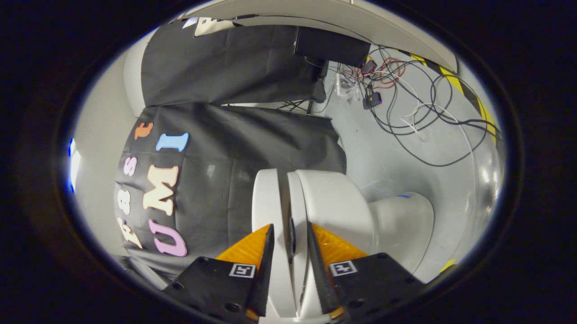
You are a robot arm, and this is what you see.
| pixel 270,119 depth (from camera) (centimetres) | 102 |
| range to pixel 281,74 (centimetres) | 86 |
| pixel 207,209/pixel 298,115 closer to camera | pixel 207,209 |
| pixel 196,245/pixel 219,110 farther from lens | pixel 219,110 |
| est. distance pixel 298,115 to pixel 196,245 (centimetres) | 124 |
